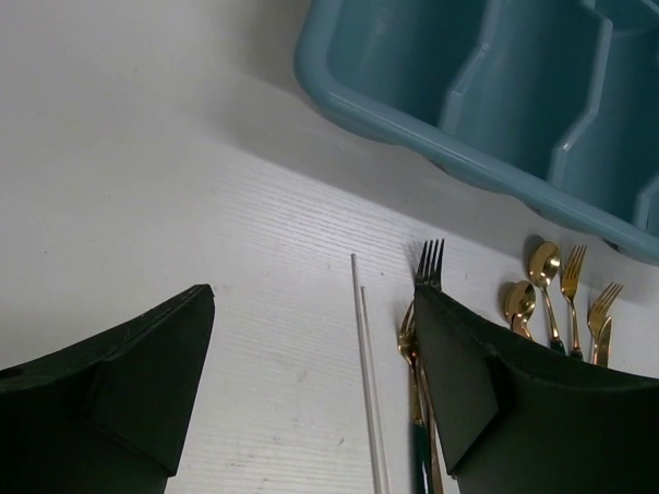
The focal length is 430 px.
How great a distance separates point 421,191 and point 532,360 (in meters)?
0.32

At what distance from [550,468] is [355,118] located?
9.20 inches

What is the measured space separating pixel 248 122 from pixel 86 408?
0.28 metres

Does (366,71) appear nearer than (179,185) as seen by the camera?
No

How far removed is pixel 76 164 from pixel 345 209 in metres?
0.20

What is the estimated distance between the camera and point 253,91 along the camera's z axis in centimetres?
32.9

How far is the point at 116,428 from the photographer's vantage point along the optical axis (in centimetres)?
8.2

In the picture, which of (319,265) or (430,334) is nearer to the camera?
(430,334)

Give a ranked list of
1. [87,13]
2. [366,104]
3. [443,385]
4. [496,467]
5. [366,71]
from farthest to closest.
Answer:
[366,71] → [87,13] → [366,104] → [443,385] → [496,467]

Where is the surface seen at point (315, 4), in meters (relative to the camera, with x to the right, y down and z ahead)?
(-0.008, -0.146, 0.256)

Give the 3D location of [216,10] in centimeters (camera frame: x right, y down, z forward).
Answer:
(-8.6, -18.0, 32.2)

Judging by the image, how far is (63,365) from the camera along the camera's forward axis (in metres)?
0.08

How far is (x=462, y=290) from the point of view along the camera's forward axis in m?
0.40

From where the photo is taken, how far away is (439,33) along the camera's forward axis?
365mm

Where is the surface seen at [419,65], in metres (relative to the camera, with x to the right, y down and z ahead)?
(0.078, -0.157, 0.369)

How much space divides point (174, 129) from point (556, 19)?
0.38m

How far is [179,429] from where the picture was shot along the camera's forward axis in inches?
4.58

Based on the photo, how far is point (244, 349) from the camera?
31.7cm

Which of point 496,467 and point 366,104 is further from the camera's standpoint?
point 366,104

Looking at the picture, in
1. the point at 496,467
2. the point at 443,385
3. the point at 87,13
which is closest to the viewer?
the point at 496,467

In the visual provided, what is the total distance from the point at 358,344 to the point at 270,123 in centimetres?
19.1

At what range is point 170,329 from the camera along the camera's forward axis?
0.11 metres

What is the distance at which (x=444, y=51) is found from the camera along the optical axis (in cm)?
35.2
